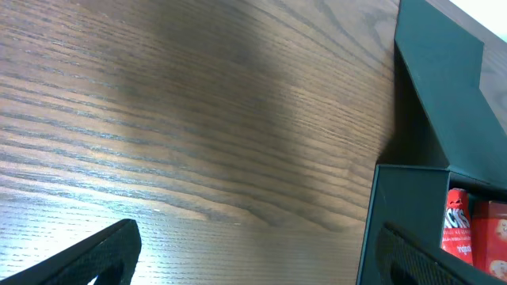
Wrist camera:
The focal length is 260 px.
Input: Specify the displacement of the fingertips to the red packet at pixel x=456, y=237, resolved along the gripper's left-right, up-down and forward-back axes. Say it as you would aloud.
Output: Nine inches right, six inches down, six inches forward.
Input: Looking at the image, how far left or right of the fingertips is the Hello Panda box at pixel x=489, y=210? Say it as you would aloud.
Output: Eleven inches right.
